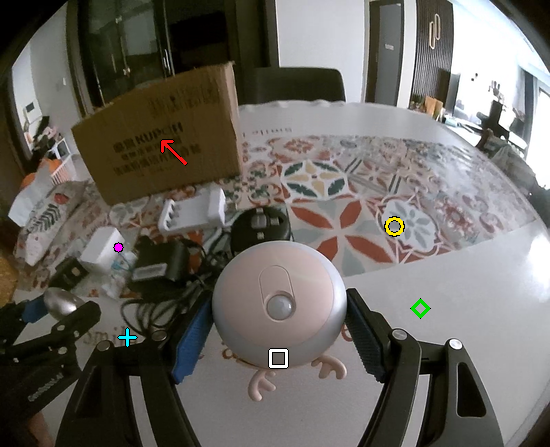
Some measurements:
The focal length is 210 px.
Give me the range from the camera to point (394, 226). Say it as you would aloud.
Twenty centimetres

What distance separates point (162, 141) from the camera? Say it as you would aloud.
Twenty centimetres

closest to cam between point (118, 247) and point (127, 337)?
Point (127, 337)

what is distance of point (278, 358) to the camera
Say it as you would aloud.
Eight centimetres

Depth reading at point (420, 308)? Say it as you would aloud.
Fourteen centimetres

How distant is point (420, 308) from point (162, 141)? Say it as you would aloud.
Thirty-two centimetres

